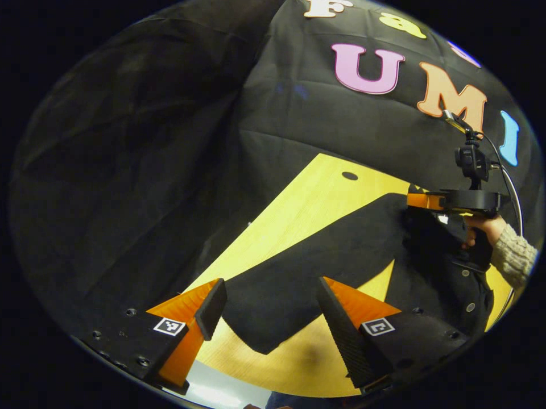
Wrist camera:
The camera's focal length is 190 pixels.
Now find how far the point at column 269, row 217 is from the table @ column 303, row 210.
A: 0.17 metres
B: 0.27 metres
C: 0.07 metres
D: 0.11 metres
C
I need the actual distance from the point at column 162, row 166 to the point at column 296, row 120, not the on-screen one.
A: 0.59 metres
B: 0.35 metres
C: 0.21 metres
A
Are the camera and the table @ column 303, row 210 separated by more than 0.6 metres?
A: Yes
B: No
B
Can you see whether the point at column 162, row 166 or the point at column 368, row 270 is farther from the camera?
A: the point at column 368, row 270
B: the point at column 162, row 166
B
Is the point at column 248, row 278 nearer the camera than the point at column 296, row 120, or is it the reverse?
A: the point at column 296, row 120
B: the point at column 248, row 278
B
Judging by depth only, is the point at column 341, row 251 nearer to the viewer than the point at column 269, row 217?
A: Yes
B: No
A
